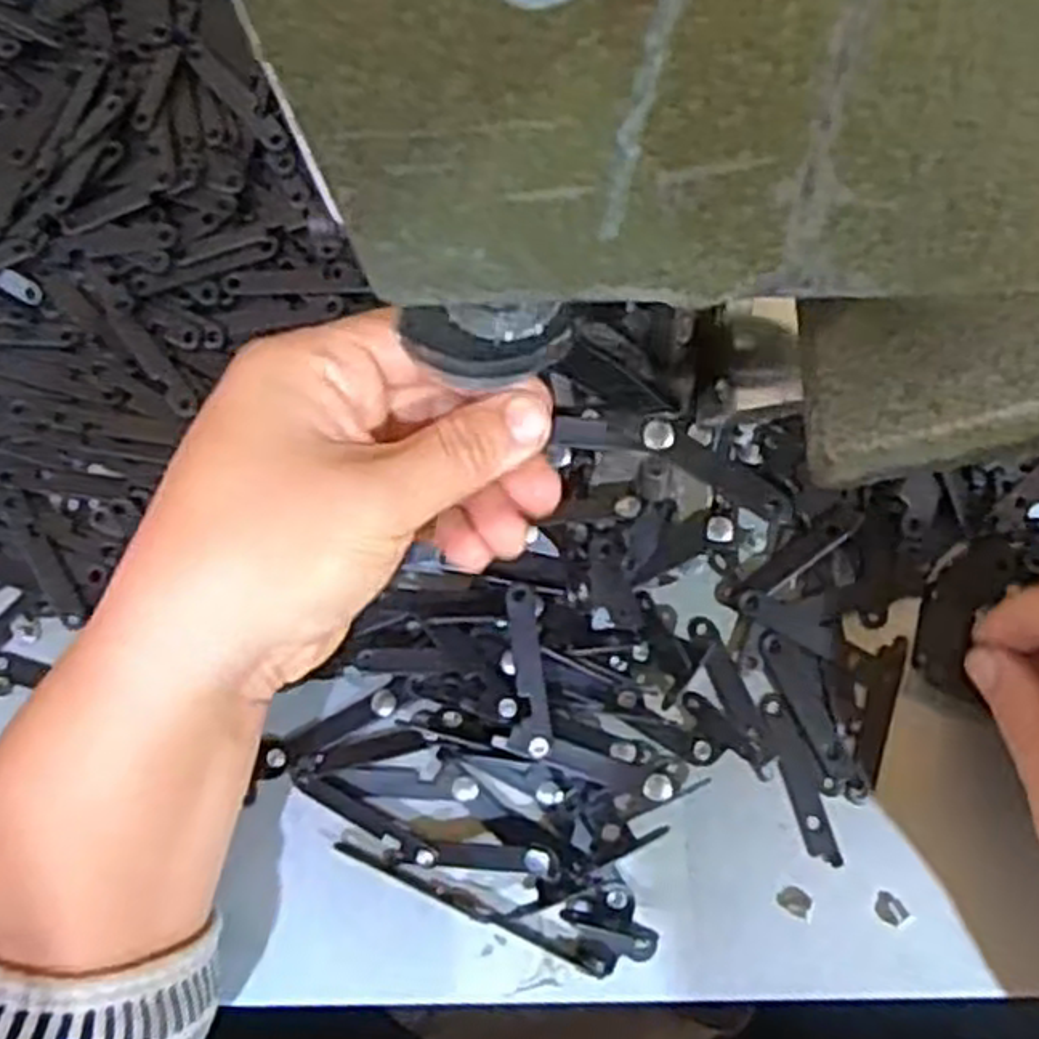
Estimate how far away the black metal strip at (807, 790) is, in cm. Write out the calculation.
Endpoints: (774, 694), (834, 867)
Real size ≈ 5.7 cm
Apparent size = √((834 - 774)² + (867 - 694)²) = 183 px
Focal length ≈ 1070 px
Distance = focal length · real size / apparent size = 1070 · 5.7 / 183 = 33.3 cm
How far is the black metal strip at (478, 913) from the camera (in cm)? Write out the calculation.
Endpoints: (335, 848), (613, 968)
Real size ≈ 9.0 cm
Apparent size = √((613 - 335)² + (968 - 848)²) = 303 px
Distance = focal length · real size / apparent size = 1070 · 9.0 / 303 = 31.8 cm
